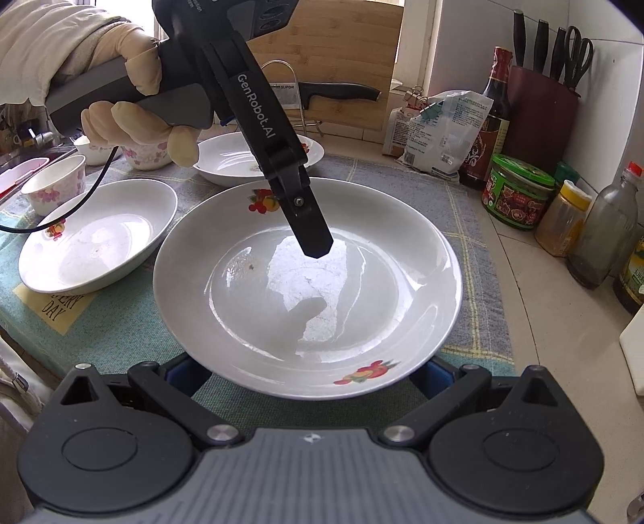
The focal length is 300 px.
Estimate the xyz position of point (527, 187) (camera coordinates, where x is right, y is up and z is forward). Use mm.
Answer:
(279, 115, 301)

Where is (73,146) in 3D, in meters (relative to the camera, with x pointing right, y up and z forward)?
(-0.607, 0.331, 0.527)

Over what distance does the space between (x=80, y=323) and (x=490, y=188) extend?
19.42 inches

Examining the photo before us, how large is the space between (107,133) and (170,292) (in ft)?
0.380

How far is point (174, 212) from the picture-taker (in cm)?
23.8

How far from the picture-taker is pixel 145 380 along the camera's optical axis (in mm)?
73

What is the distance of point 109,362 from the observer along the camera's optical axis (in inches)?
6.40

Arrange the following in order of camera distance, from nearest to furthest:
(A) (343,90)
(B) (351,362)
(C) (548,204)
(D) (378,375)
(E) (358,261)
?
1. (D) (378,375)
2. (B) (351,362)
3. (E) (358,261)
4. (C) (548,204)
5. (A) (343,90)

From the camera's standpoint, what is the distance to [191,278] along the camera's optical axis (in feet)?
0.511

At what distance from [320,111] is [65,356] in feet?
1.523

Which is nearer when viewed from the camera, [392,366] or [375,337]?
[392,366]

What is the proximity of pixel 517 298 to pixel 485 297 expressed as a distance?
4.7 centimetres

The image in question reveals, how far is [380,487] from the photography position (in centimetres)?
4.2

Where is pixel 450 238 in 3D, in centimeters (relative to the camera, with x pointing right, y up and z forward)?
(15.0, 4.0, 29.7)

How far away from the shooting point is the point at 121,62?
11.9 cm

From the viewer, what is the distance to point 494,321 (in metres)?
0.212

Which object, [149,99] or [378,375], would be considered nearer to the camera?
[378,375]

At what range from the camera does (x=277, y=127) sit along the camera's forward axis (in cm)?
11.7

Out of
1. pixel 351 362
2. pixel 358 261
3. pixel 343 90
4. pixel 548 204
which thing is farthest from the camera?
pixel 343 90

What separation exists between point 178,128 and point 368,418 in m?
0.208

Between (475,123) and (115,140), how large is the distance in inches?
17.27

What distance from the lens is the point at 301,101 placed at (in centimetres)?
42.2
